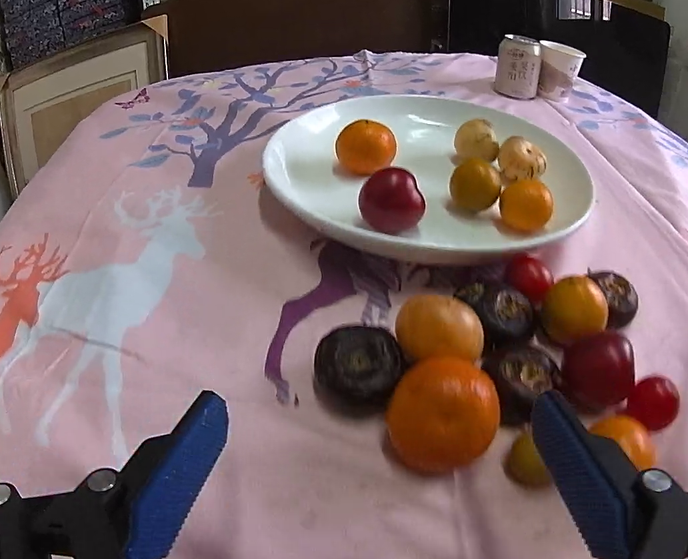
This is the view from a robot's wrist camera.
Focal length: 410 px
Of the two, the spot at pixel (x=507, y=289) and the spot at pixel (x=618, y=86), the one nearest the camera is the spot at pixel (x=507, y=289).
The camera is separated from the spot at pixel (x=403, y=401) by 0.147 metres.
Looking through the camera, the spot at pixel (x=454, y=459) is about 0.139 metres away.
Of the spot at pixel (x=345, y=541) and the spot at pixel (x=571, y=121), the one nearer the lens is the spot at pixel (x=345, y=541).
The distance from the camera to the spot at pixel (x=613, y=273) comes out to 0.212 metres.
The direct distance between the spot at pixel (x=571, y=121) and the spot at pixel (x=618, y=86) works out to 1.135 metres.
